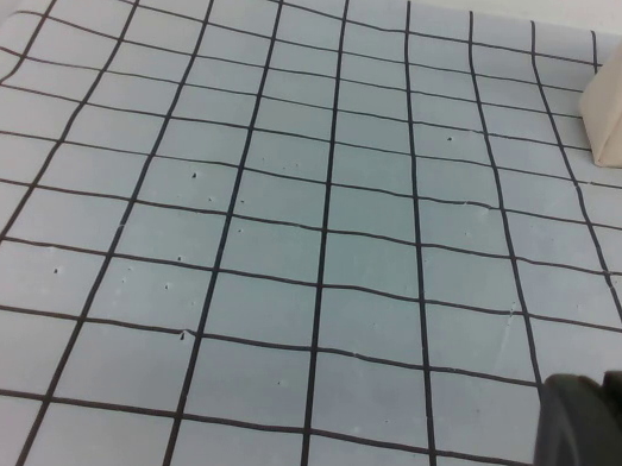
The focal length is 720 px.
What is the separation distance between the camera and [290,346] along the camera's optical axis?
0.35 m

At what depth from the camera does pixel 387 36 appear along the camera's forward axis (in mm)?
581

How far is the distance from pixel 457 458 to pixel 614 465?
252mm

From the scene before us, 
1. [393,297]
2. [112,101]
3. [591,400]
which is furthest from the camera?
[112,101]

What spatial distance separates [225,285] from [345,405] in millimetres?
91

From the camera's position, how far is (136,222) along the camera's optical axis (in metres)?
0.40

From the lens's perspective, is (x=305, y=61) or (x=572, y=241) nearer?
(x=572, y=241)

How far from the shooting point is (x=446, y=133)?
0.50 metres

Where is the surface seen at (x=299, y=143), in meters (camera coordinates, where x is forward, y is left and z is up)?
(0.471, 0.008, 0.059)

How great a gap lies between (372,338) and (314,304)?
35mm

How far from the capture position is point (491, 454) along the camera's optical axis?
0.33 meters

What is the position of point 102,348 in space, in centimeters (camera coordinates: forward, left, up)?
(33.7, 9.7, -5.4)

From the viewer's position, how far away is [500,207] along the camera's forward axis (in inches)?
17.79

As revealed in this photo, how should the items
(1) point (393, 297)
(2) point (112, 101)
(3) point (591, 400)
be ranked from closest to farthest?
(3) point (591, 400), (1) point (393, 297), (2) point (112, 101)

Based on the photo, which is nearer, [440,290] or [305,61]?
[440,290]

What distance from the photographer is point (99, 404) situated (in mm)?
316

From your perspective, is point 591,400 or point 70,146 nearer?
point 591,400

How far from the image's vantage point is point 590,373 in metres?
0.37

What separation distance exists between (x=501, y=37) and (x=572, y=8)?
6.9 cm

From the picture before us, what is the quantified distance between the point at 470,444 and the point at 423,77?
305 mm

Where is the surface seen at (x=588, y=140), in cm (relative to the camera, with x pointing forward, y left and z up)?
(51.8, -19.9, 6.6)

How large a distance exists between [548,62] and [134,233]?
1.207 feet

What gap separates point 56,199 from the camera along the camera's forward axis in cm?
40.4
